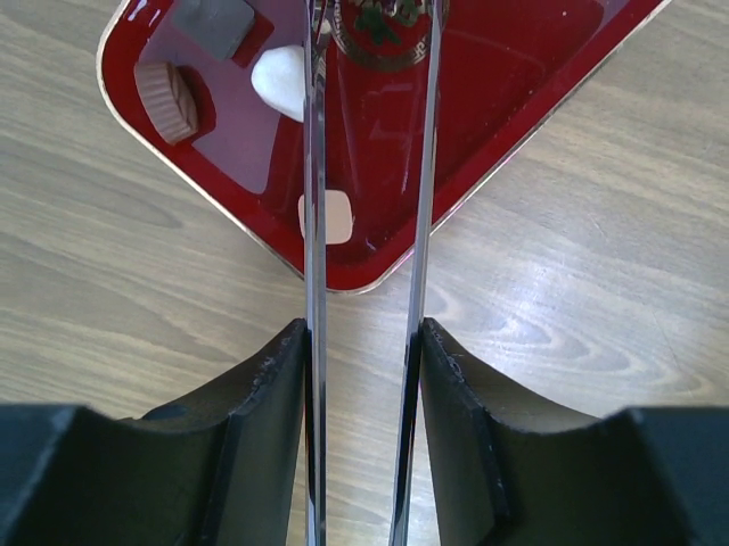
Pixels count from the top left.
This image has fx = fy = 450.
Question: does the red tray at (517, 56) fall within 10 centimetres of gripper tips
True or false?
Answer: False.

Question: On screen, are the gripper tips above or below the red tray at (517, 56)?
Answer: Below.

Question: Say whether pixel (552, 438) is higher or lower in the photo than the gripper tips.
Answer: Lower.

